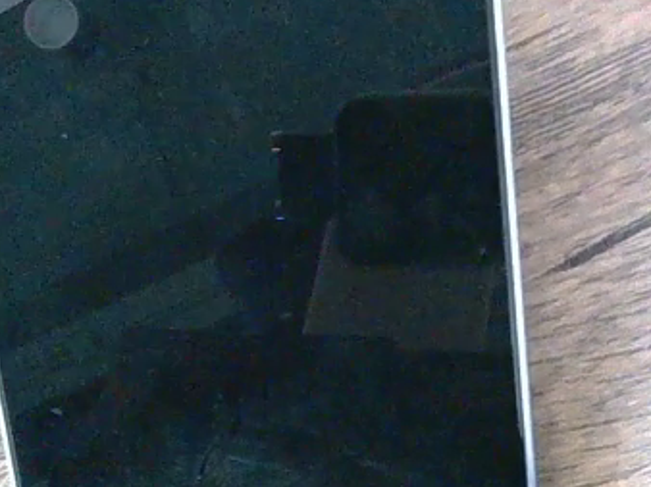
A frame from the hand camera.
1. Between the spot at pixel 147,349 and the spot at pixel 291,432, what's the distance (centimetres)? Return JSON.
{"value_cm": 2.2}
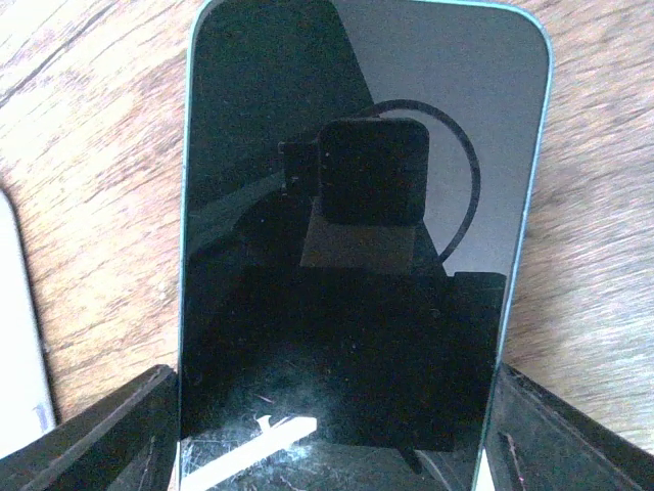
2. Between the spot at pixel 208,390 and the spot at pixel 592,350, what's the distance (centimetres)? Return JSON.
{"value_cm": 8.9}
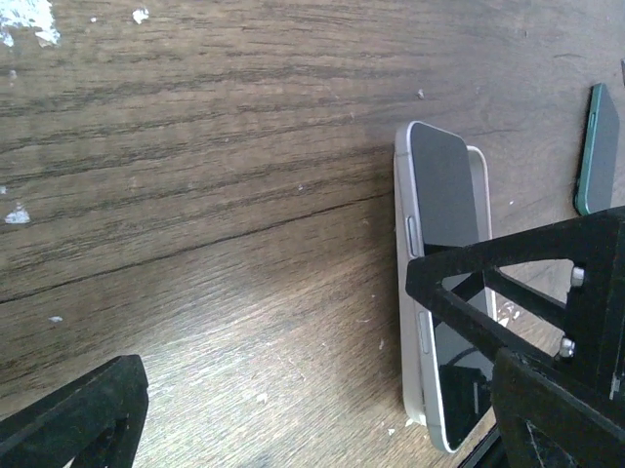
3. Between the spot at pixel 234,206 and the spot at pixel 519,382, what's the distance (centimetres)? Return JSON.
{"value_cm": 10.6}
